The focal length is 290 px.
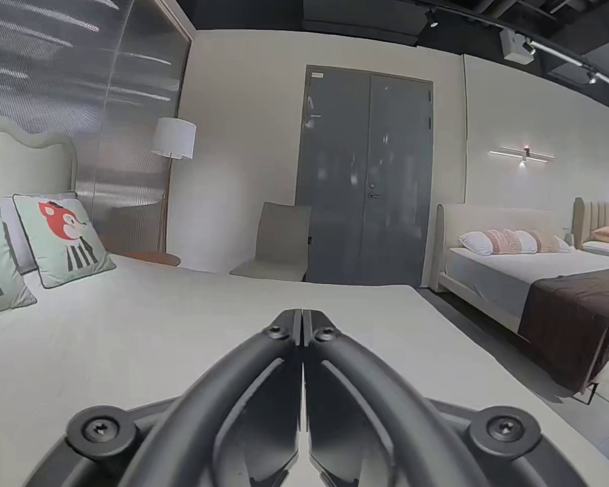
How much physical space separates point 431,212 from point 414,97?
1.29 metres

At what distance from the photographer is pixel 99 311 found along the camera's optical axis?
76.8 cm

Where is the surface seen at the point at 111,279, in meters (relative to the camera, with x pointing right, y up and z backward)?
(-0.809, -0.187, -1.049)

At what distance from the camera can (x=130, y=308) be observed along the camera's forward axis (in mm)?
851

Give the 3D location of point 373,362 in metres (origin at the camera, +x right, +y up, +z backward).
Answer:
(0.020, -0.036, -0.081)

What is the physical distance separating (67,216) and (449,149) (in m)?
3.37

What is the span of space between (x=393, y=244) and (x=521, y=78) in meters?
2.85

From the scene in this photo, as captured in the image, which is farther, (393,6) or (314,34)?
(314,34)

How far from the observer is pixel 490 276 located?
1960 mm

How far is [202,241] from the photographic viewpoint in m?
2.90

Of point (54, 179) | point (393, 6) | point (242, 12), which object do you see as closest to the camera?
point (54, 179)

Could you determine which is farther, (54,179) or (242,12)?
(242,12)

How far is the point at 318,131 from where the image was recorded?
2785 mm

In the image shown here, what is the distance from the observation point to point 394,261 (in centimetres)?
304.0

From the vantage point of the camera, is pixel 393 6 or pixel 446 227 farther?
pixel 446 227

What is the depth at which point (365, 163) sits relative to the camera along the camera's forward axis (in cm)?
285.1

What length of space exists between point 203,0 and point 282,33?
1.19 meters

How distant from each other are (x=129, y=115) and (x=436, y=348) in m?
2.53

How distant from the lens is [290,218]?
2.10 m

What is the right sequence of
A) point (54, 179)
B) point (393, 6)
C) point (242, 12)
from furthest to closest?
1. point (242, 12)
2. point (393, 6)
3. point (54, 179)

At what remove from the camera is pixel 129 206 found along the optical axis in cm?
216.6

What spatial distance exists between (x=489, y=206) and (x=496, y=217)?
22.9 centimetres

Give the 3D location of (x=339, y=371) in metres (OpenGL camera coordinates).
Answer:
(0.010, -0.038, -0.082)
